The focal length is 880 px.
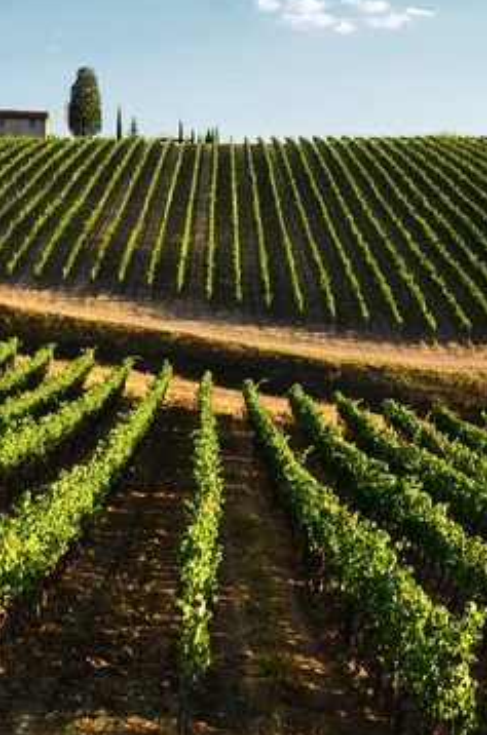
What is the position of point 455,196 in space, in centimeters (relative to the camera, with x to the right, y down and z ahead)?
(1709, -1383, 6966)

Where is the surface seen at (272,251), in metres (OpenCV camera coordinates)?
(1.99, -8.05, 60.49)

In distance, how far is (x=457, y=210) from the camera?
216ft

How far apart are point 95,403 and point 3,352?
11.0 m

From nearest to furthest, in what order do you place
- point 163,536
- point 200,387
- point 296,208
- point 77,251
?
point 163,536 → point 200,387 → point 77,251 → point 296,208

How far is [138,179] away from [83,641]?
61.6 metres

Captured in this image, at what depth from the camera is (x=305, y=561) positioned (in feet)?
67.1

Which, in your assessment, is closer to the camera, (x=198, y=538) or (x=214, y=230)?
(x=198, y=538)

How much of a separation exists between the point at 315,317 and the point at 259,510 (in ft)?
87.7

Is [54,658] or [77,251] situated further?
[77,251]

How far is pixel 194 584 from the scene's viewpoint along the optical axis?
14.9 meters

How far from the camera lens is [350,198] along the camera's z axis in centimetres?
7063

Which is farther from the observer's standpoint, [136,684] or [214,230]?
[214,230]

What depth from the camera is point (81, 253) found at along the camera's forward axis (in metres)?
58.9

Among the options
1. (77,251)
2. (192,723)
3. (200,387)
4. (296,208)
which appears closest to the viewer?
(192,723)

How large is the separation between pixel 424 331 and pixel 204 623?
1485 inches

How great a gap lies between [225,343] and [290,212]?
25187mm

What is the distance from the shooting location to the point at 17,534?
16445 millimetres

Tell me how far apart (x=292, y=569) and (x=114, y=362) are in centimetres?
2564

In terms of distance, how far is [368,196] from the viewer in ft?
233

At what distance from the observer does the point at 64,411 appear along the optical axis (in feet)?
93.5

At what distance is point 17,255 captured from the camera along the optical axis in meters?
56.7

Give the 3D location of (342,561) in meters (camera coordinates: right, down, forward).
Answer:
(1.85, 3.59, 16.84)
